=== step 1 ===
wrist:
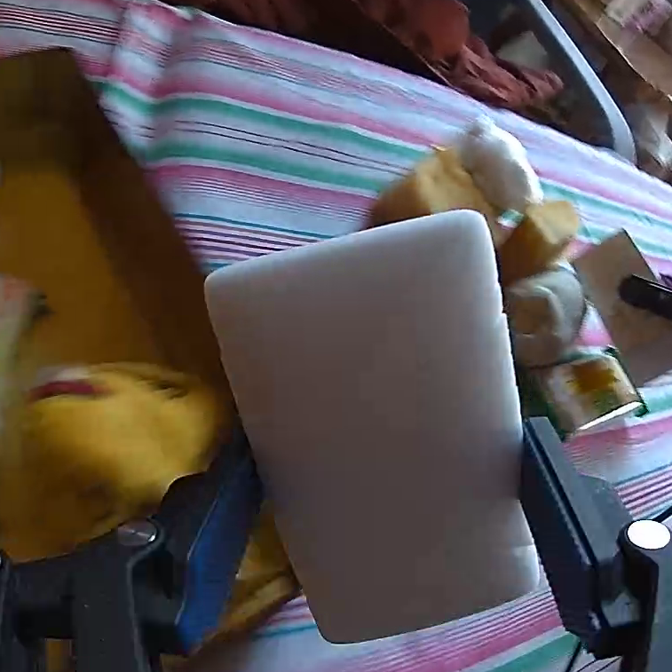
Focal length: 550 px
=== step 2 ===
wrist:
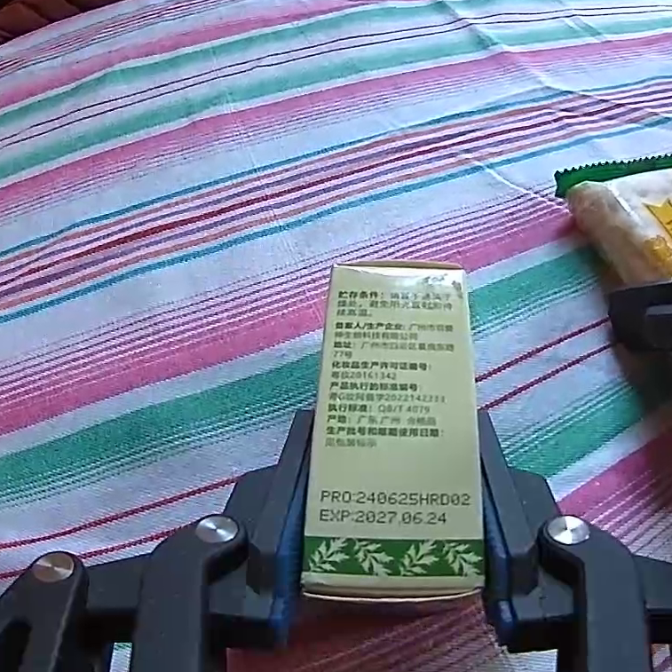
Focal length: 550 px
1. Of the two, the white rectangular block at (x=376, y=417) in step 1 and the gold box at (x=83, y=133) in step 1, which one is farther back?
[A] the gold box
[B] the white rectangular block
[A] the gold box
